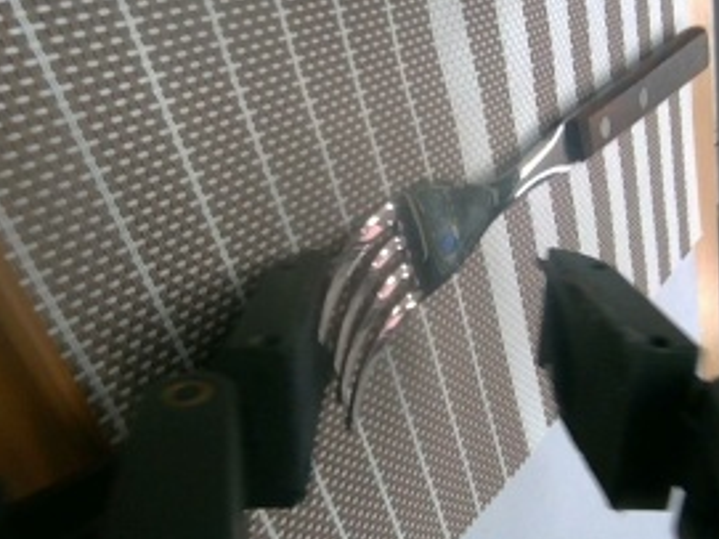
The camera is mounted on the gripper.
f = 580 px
far object the wooden-handled steel fork near column 460, row 216 vs the spot at column 261, row 197 ... The wooden-handled steel fork near column 460, row 216.
farther from camera (the spot at column 298, row 537 vs the spot at column 643, row 51) ... The spot at column 643, row 51.
range to the spot at column 123, row 232 ... 3.1 inches.
the spot at column 415, row 410 observed depth ... 5.1 inches.
